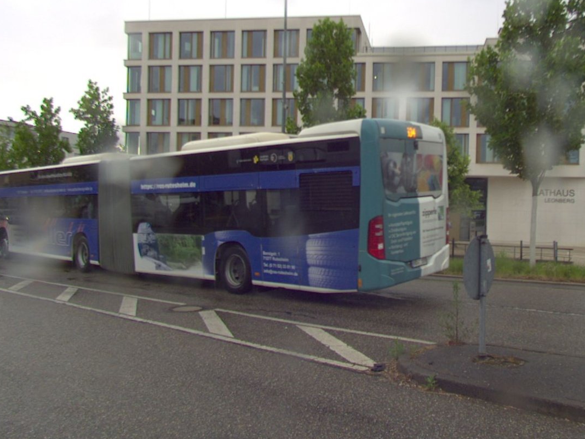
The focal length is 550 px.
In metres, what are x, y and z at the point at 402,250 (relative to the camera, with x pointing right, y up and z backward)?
(1.63, -0.44, -7.99)

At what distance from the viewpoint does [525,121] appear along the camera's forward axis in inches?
587

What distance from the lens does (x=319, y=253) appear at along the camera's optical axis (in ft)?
29.9

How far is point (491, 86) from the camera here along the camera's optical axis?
581 inches

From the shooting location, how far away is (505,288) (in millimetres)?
11524

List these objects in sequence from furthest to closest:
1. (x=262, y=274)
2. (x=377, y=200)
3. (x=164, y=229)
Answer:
(x=164, y=229) → (x=262, y=274) → (x=377, y=200)

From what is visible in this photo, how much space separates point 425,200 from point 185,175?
204 inches

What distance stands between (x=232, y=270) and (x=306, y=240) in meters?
1.96

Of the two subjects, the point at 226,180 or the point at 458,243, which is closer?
the point at 458,243

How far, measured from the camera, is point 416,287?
312 inches

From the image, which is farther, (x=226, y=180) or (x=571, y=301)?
(x=226, y=180)

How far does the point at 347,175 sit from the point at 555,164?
8774mm

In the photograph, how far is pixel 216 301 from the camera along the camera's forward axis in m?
10.7

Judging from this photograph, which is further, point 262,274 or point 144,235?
point 144,235

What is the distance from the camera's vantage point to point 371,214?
8.41m

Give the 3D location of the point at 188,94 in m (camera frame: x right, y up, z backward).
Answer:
(-10.24, 12.13, -55.53)

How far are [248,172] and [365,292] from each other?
3.23m

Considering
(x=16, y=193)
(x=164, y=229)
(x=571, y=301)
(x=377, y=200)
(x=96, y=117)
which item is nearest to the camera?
(x=377, y=200)

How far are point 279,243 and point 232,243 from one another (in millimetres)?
1257

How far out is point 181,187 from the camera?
11.4 metres

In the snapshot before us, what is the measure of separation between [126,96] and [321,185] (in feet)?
171

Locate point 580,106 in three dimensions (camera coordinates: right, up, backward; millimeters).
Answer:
(7244, 2757, -13071)

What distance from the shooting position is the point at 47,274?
49.6ft
